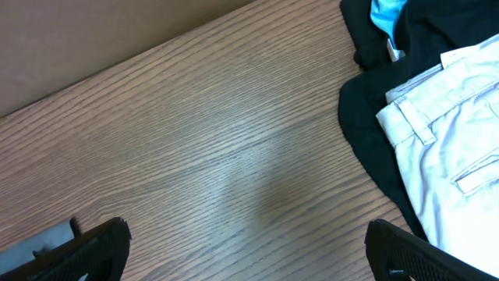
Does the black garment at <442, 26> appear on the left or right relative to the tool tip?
right

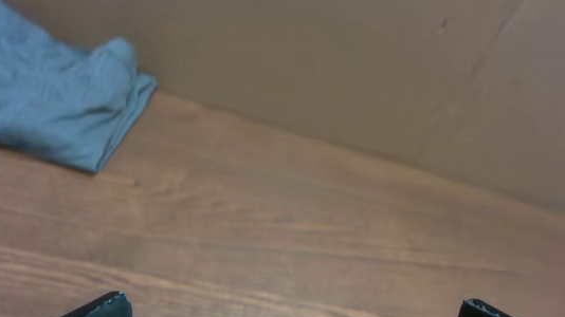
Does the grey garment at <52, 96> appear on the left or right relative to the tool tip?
left

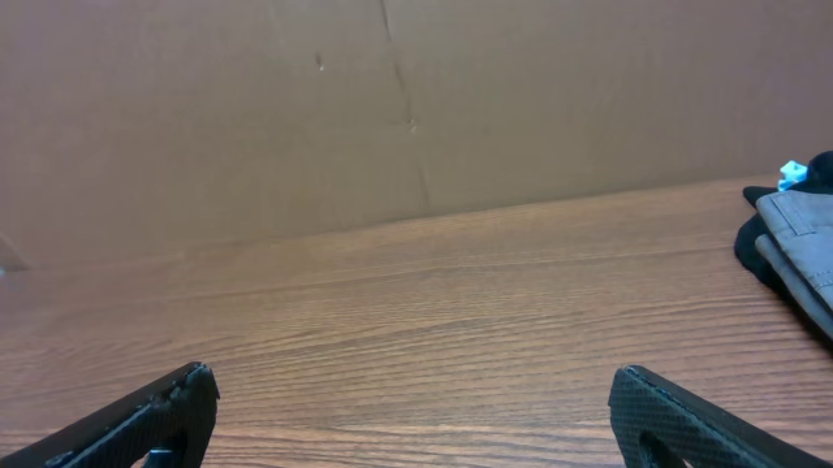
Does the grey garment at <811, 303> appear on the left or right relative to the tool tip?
right

